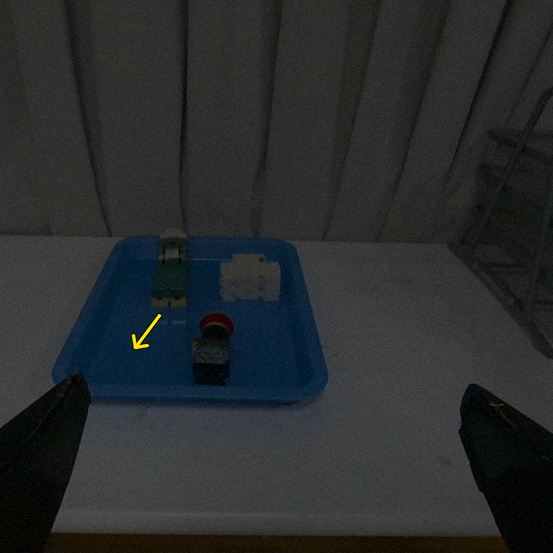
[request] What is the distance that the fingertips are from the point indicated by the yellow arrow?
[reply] Estimated at 43.5 cm.
